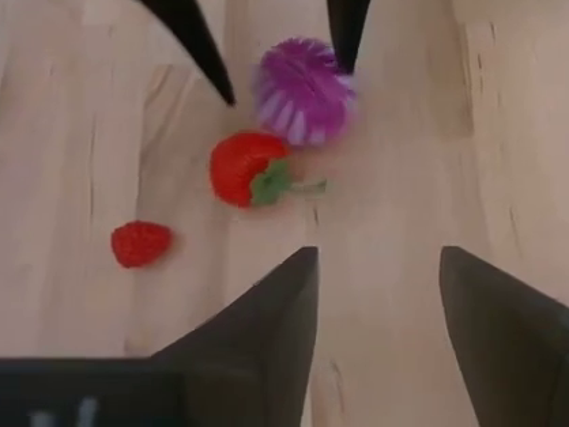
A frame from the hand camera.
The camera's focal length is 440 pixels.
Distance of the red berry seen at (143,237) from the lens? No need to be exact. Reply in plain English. Roughly 0.21 m from the viewpoint.
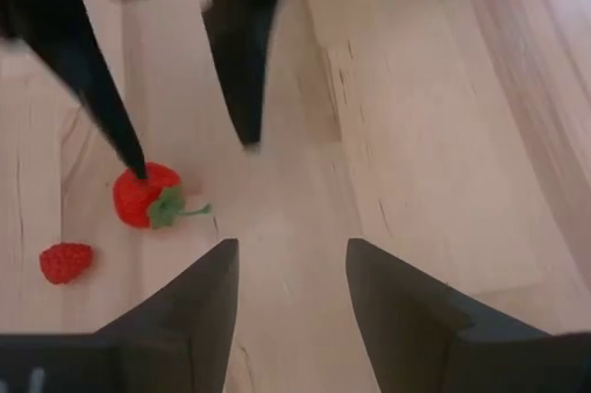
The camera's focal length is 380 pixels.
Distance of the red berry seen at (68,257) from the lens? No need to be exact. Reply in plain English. Roughly 0.21 m from the viewpoint.
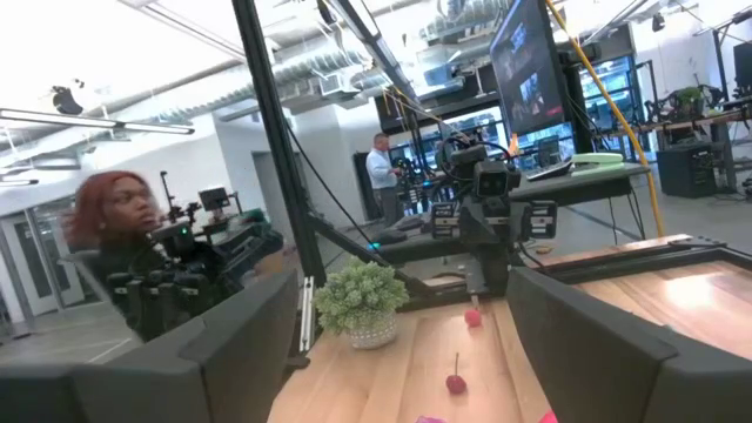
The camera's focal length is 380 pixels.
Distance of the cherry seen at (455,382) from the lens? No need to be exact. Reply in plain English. Roughly 0.48 m from the viewpoint.
